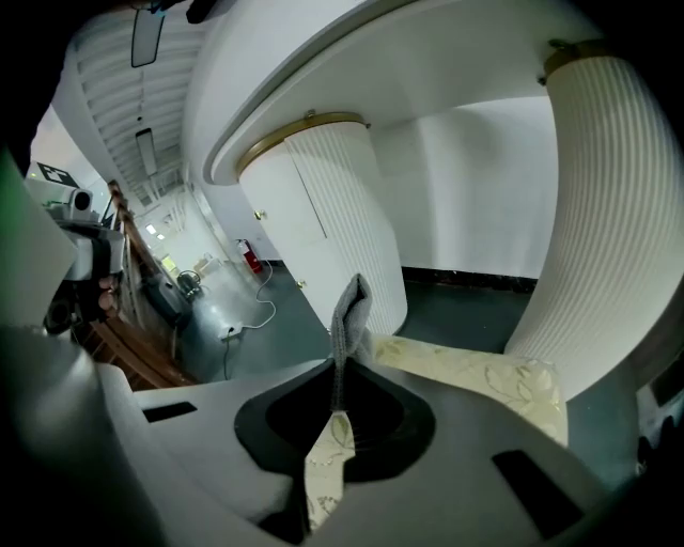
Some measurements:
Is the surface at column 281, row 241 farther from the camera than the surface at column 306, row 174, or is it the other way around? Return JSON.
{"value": "surface at column 281, row 241"}
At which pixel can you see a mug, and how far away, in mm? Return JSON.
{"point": null, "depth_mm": null}
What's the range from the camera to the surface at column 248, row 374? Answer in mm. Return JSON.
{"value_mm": 707}
